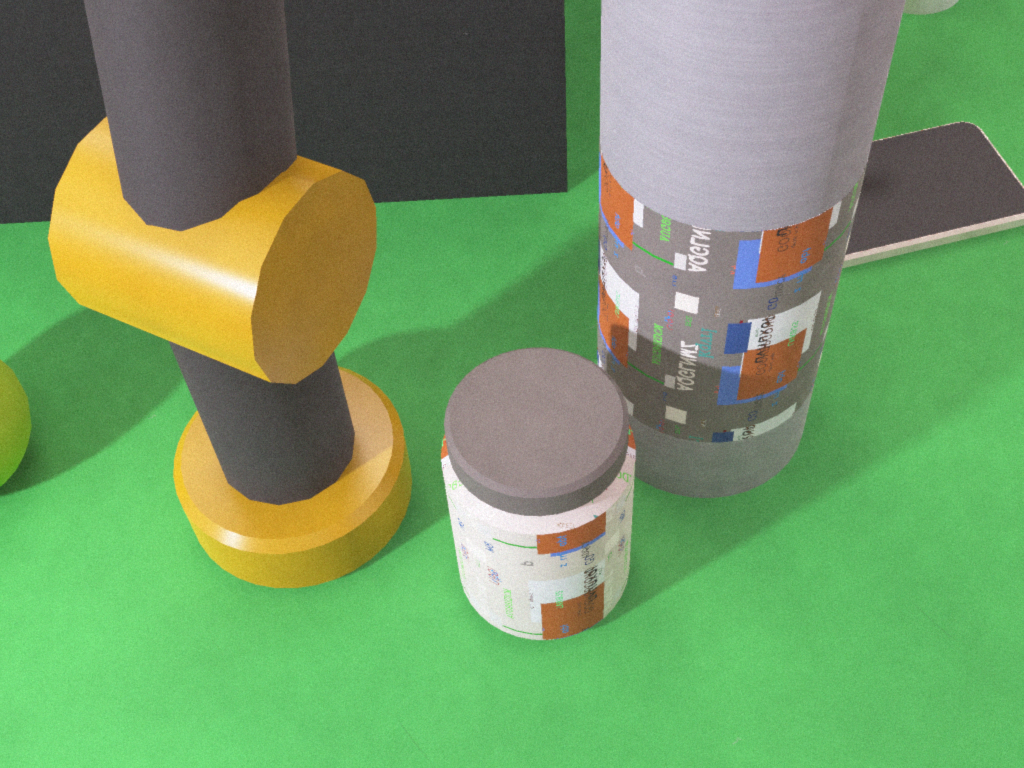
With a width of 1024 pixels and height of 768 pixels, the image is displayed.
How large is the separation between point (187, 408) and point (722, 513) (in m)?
0.235

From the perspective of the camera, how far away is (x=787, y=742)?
1.480 feet

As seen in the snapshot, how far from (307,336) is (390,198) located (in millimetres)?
237

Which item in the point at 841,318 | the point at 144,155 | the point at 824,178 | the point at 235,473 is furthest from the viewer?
the point at 841,318

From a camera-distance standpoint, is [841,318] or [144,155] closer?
[144,155]

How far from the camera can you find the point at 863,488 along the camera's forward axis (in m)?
0.513

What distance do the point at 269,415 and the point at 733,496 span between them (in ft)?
0.635

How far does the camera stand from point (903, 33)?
686 mm

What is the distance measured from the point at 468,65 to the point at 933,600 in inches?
11.74

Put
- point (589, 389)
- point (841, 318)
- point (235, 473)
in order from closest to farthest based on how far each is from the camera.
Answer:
point (589, 389)
point (235, 473)
point (841, 318)

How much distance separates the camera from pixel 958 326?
562mm

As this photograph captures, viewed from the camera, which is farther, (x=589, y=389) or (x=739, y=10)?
(x=589, y=389)

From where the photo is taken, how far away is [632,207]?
0.406 meters

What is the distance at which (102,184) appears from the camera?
1.245ft

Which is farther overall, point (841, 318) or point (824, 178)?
point (841, 318)

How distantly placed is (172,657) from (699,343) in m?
0.232

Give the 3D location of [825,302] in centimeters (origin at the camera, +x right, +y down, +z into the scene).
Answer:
(11.0, -2.9, 44.2)

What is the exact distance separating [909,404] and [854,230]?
9.6cm

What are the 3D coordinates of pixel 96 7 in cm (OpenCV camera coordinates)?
(-10.9, -9.8, 33.0)

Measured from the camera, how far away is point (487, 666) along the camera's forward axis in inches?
18.67

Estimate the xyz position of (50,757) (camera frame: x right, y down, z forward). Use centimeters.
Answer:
(-16.8, 13.6, 46.1)

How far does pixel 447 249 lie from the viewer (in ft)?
1.984

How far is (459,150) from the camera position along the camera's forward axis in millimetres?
600
